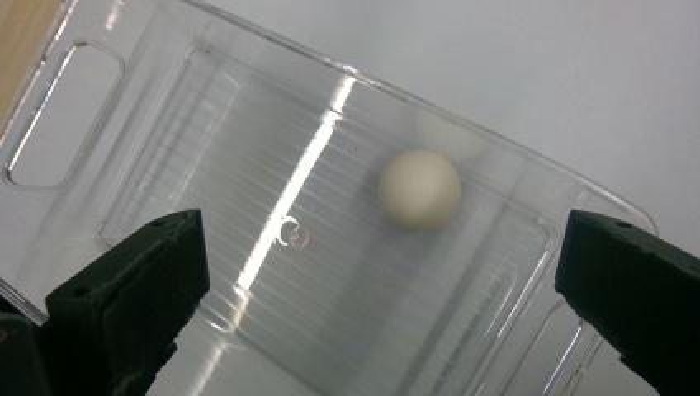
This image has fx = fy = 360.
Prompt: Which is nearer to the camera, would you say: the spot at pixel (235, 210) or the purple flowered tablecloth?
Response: no purple flowered tablecloth in view

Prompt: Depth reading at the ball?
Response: approximately 17.4 centimetres

